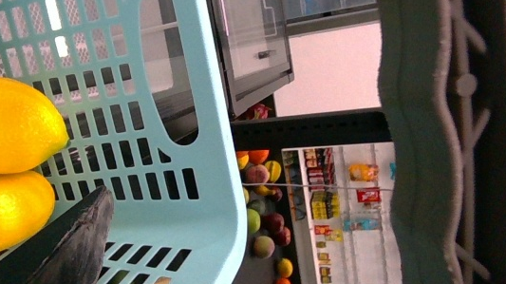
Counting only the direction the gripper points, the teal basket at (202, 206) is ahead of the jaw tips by 14.1 cm.
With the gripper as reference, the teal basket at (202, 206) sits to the left.
